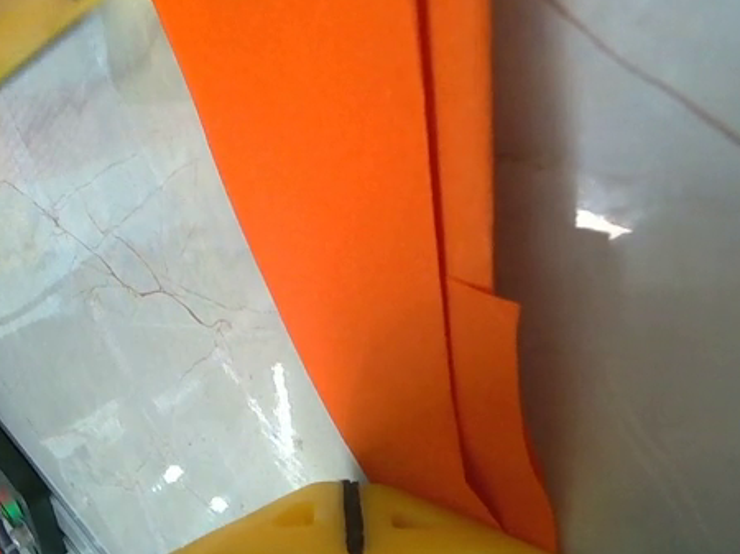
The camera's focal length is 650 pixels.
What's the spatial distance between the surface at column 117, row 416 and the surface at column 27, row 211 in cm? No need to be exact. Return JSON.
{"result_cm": 5}
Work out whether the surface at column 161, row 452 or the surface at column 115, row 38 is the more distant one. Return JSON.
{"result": "surface at column 161, row 452"}
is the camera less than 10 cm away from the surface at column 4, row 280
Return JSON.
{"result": false}
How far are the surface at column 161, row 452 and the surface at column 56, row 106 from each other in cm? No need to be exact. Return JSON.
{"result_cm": 8}
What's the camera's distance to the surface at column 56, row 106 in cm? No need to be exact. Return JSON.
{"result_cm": 11}
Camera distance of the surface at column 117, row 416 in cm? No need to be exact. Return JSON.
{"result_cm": 16}
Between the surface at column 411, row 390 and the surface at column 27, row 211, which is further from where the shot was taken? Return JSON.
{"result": "surface at column 27, row 211"}
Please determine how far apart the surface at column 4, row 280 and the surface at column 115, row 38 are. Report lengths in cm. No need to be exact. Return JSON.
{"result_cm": 12}
